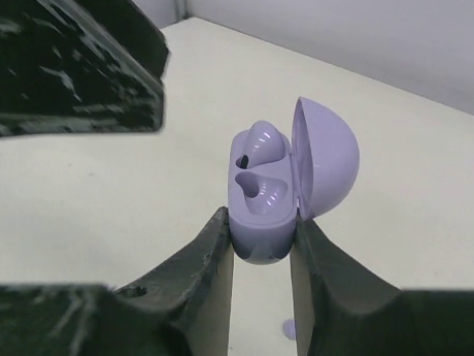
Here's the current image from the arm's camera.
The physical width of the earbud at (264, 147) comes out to 0.5in.
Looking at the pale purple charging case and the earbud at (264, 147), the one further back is the earbud.
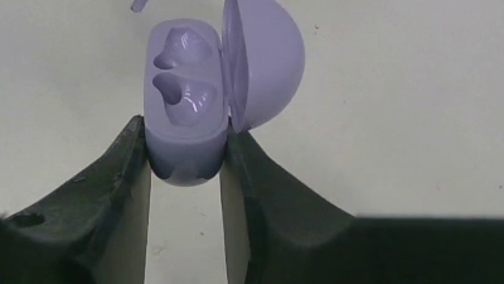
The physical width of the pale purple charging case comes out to 1.8in.
